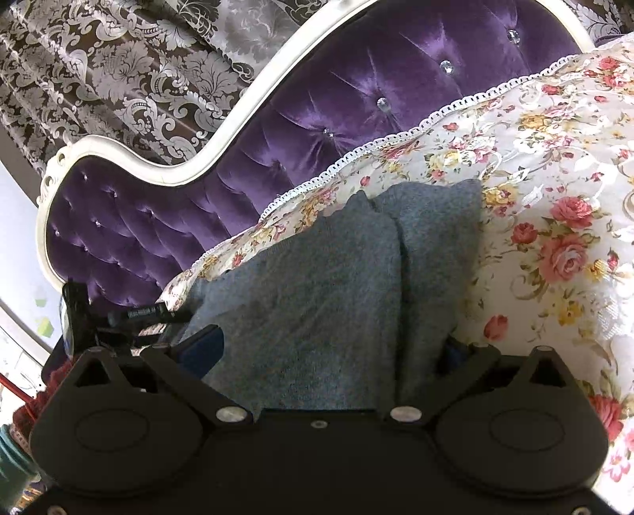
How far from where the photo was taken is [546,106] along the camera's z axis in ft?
0.53

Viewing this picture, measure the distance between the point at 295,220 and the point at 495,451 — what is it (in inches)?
12.40

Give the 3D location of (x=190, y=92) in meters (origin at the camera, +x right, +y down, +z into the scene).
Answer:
(-0.248, -0.325, 0.462)

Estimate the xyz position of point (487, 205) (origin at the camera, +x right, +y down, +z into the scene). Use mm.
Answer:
(100, -34, 155)

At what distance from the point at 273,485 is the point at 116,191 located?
73.4 centimetres

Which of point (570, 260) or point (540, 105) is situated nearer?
point (570, 260)

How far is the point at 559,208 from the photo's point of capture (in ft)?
0.38

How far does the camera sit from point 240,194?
1.610ft

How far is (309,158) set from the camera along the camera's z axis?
15.37 inches

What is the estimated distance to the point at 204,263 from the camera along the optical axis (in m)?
0.49

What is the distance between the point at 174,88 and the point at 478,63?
1.685ft

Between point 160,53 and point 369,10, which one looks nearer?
point 369,10

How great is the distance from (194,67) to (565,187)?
497mm

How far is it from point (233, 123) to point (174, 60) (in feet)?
0.52

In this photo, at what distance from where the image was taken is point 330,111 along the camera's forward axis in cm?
34.0

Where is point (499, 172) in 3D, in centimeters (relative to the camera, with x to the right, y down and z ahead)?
(11.8, -5.9, 16.4)

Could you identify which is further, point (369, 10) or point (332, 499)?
point (369, 10)

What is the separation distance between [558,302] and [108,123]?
822 millimetres

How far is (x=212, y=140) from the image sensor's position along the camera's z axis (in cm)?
46.6

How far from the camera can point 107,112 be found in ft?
1.67

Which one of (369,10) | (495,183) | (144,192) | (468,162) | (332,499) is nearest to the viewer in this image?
(332,499)

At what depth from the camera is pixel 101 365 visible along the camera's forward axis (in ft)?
0.22

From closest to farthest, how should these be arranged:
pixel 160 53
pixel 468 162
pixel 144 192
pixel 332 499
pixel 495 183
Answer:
1. pixel 332 499
2. pixel 495 183
3. pixel 468 162
4. pixel 160 53
5. pixel 144 192
